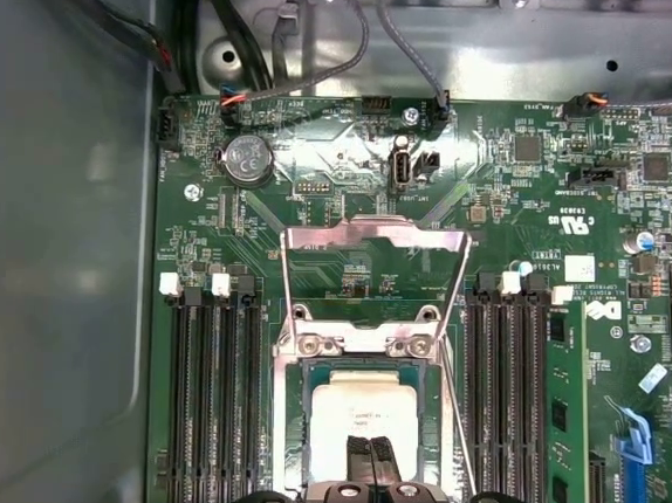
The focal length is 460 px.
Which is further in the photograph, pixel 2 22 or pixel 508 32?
pixel 508 32

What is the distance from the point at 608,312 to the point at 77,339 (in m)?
0.207

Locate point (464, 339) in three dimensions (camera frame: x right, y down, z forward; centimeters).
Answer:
(5.4, 3.8, 19.4)

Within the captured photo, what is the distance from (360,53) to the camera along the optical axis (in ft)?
0.615

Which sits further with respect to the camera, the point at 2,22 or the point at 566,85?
the point at 566,85

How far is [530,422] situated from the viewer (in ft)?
0.623

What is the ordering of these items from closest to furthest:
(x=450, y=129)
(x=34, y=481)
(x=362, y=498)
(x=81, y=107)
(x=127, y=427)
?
(x=362, y=498)
(x=34, y=481)
(x=81, y=107)
(x=127, y=427)
(x=450, y=129)

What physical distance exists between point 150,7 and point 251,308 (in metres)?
0.136

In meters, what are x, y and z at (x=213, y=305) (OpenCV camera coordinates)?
(-0.051, 0.023, 0.193)

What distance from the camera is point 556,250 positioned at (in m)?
0.200

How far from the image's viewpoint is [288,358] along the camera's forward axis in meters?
0.194

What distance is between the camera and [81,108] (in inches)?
5.84

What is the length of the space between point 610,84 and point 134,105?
0.714 ft

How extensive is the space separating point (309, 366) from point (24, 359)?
0.101 meters

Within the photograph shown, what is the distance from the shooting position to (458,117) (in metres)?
0.206

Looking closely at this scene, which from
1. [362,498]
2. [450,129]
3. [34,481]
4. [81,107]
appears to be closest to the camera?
[362,498]

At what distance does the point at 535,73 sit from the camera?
0.222 metres

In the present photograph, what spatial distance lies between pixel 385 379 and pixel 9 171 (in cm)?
14.4

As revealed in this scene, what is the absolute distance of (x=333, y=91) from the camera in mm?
220

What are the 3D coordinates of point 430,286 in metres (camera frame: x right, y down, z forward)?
(0.041, 0.015, 0.199)

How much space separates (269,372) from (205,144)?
0.338 feet

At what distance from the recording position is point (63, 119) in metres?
0.139
